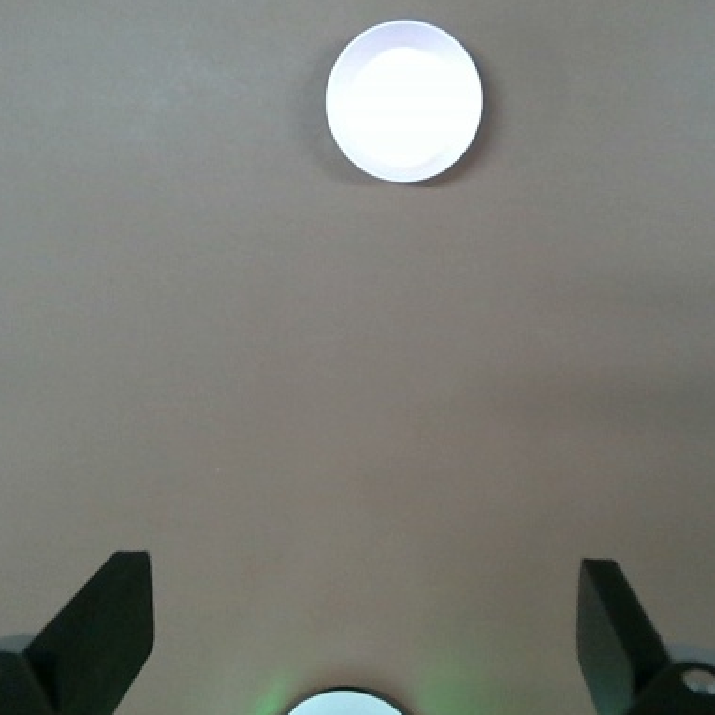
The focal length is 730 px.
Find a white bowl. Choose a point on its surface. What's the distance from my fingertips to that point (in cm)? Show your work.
Where the fingertips would meet: at (366, 600), depth ≈ 16.4 cm
White bowl: at (403, 85), depth ≈ 59.1 cm
Ahead = object depth − fingertip depth = 59.1 − 16.4 = 42.7 cm
Right of the fingertips ≈ 0.3 cm
Down from the fingertips ≈ -25.9 cm
Straight-line distance = √(ahead² + right² + down²) = √(42.7² + 0.3² + (-25.9)²) = 49.9 cm
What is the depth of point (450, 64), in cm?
57.5
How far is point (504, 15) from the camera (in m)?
0.58
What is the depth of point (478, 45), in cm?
58.5
